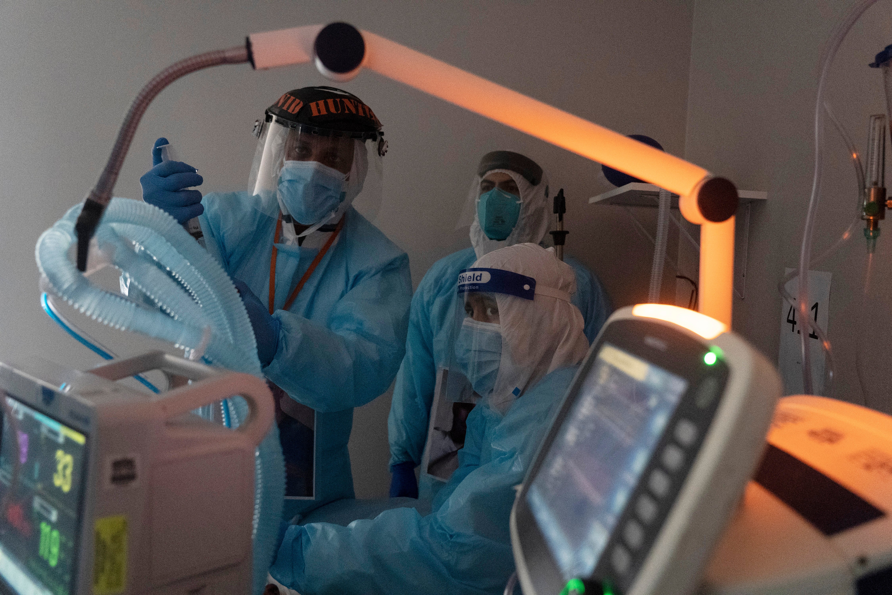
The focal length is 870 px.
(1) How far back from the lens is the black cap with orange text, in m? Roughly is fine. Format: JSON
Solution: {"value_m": 1.6}
